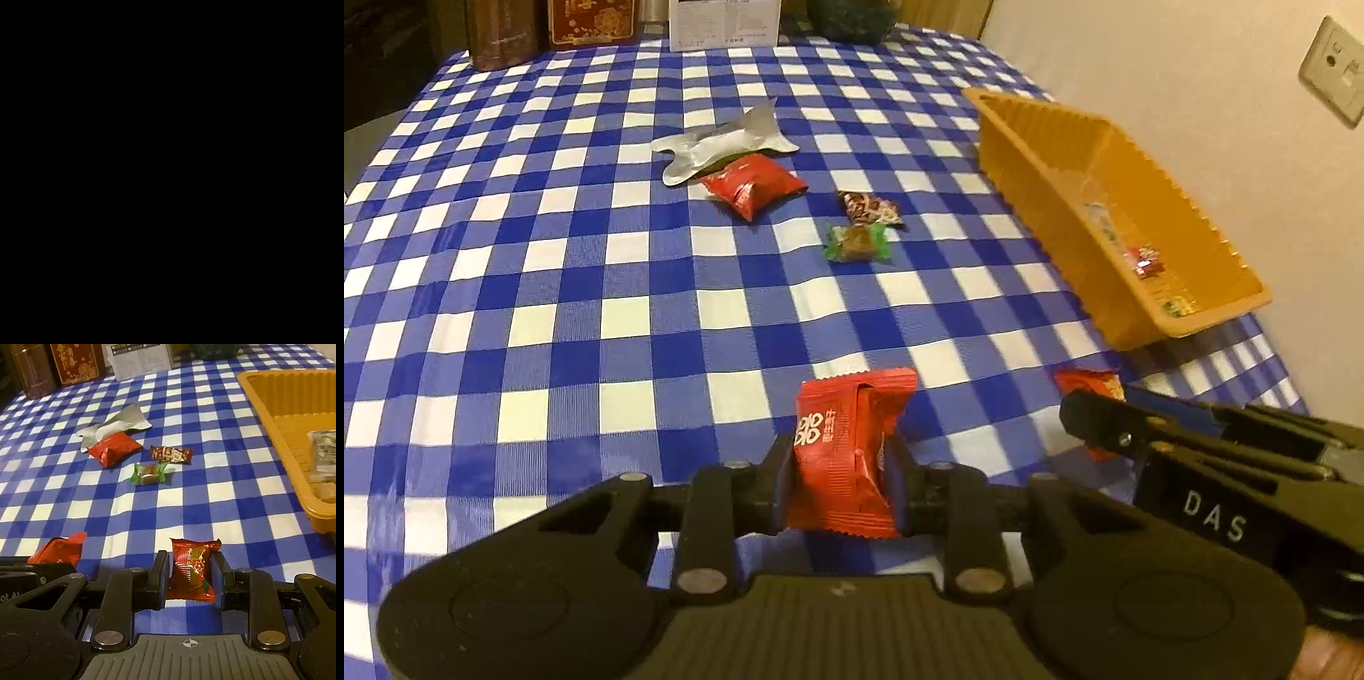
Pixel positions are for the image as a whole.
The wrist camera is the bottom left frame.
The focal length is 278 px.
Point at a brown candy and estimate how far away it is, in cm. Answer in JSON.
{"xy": [172, 454], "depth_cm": 33.4}
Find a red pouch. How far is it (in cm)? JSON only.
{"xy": [115, 448], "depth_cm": 35.3}
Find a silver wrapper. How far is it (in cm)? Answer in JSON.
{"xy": [120, 421], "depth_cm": 40.3}
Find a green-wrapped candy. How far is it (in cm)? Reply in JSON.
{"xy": [150, 472], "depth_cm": 31.1}
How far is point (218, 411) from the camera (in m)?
0.421
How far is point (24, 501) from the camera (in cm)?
32.7
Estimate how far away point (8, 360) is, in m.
0.677
